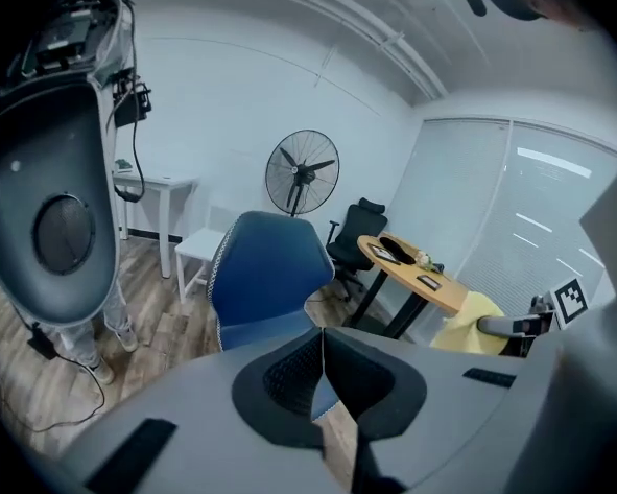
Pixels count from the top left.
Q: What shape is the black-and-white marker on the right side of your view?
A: Square
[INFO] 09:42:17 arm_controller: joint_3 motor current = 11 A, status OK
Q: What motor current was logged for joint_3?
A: 11 A
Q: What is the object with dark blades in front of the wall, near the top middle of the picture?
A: It is a fan with a round wire guard.
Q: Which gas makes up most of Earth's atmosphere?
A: Nitrogen
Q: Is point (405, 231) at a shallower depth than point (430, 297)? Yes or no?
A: no
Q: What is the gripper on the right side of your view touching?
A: It is touching a yellow cloth at the edge of the wooden table.
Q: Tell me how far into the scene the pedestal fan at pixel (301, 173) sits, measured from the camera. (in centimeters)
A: 131 cm
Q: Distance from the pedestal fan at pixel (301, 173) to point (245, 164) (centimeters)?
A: 57 cm
